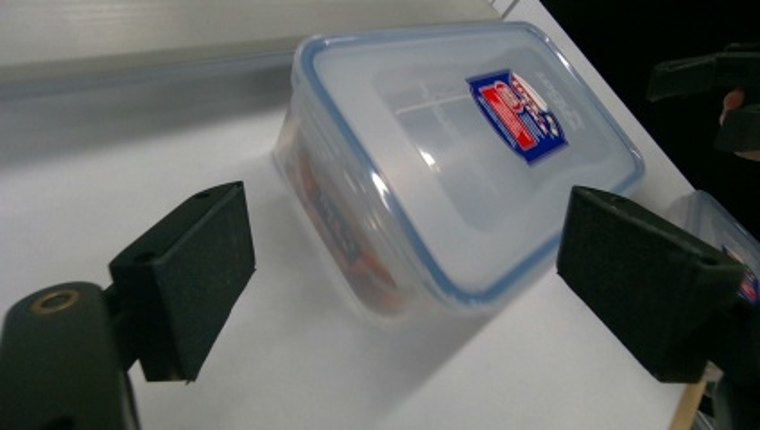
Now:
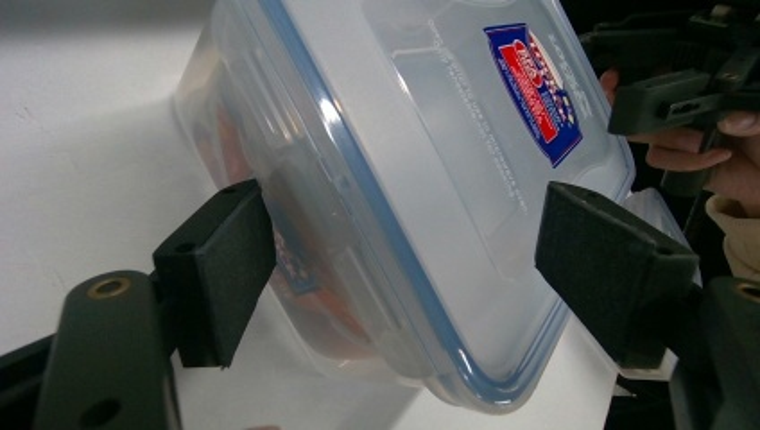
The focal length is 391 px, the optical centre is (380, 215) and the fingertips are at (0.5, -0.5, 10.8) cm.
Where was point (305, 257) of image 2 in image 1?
[351, 234]
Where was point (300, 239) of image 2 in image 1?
[346, 223]
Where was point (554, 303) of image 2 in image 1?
[534, 252]
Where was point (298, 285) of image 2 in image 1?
[350, 256]
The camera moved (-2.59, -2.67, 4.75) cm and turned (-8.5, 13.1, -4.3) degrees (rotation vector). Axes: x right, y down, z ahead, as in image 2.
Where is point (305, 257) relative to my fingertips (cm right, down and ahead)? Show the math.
In image 1: (351, 234)
Lens distortion: small
With the camera's turn undone = (351, 234) rotated by (8.5, -13.1, 4.3) degrees = (258, 169)
Parallax in y = 169 - 257 = -88 px
Pixels from centre = 169 - 215 = -46 px
Depth = (focal length × move down - pixels from centre × move ahead) / parallax = (391 × (-2.67) - (-46) × 4.75) / (-88) = (-1043.97 - (-218.5)) / (-88) = -825.47 / (-88) = 9.4 cm
Right of the camera = (x - centre x) × depth / focal length = (305 - 380) × 9.4 / 391 = -1.8 cm
Down from the camera = (y - centre y) × depth / focal length = (257 - 215) × 9.4 / 391 = 1.0 cm
From the fingertips = (right, down, depth) - fingertips = (-1.8, 1.0, 9.4) - (0.5, -0.5, 10.8) = (-2.3, 1.5, -1.4) cm
Would closing now pinch that exact spot? maybe
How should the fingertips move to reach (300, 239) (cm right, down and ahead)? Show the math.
In image 1: (346, 223)
Lens distortion: small
With the camera's turn undone = (346, 223) rotated by (8.5, -13.1, 4.3) degrees = (253, 157)
Parallax in y = 157 - 239 = -82 px
Pixels from centre = 157 - 215 = -58 px
Depth = (focal length × move down - pixels from centre × move ahead) / parallax = (391 × (-2.67) - (-58) × 4.75) / (-82) = (-1043.97 - (-275.5)) / (-82) = -768.47 / (-82) = 9.4 cm
Right of the camera = (x - centre x) × depth / focal length = (300 - 380) × 9.4 / 391 = -1.9 cm
Down from the camera = (y - centre y) × depth / focal length = (239 - 215) × 9.4 / 391 = 0.6 cm
From the fingertips = (right, down, depth) - fingertips = (-1.9, 0.6, 9.4) - (0.5, -0.5, 10.8) = (-2.4, 1.1, -1.4) cm
Would closing now pinch that exact spot? maybe
